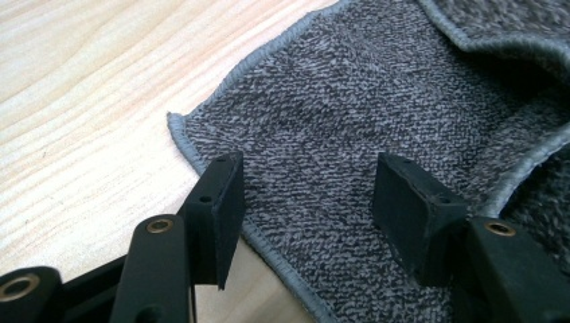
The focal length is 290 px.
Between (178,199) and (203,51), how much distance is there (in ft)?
0.23

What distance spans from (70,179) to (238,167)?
0.248 ft

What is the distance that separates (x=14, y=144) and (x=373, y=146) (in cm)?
14.4

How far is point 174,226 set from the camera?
6.5 cm

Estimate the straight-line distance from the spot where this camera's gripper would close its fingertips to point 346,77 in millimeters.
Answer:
47

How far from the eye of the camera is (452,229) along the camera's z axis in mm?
66

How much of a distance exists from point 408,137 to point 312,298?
0.06m

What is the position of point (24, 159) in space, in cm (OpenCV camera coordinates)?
(-10.6, -0.1, 11.8)

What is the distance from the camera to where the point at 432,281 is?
0.07m

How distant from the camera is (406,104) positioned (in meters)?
0.11

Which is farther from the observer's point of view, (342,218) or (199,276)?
(342,218)

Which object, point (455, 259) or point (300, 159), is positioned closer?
point (455, 259)

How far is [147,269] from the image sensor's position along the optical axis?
0.05 metres

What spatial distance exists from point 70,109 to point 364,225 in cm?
13.1

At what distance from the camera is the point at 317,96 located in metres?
0.12

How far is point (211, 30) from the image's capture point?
0.466 feet

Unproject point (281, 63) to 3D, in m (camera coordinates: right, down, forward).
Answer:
(-0.002, -0.042, 0.125)

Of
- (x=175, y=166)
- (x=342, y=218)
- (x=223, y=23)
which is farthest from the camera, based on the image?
(x=223, y=23)

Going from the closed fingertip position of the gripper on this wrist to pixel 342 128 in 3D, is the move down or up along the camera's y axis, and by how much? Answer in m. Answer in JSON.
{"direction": "up", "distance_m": 0.019}

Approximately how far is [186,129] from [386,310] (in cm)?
9.9

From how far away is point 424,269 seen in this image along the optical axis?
0.07 meters

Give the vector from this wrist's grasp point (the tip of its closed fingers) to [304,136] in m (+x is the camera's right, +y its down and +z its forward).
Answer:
(-0.002, -0.017, 0.002)

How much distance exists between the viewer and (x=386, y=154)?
0.300ft

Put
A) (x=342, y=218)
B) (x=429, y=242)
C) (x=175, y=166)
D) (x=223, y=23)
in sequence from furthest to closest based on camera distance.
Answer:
1. (x=223, y=23)
2. (x=175, y=166)
3. (x=342, y=218)
4. (x=429, y=242)

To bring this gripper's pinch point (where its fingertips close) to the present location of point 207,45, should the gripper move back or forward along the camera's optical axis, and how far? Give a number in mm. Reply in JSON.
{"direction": "forward", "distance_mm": 25}

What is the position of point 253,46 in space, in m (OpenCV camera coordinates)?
(-0.015, -0.054, 0.137)

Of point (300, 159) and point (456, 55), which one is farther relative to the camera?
point (456, 55)
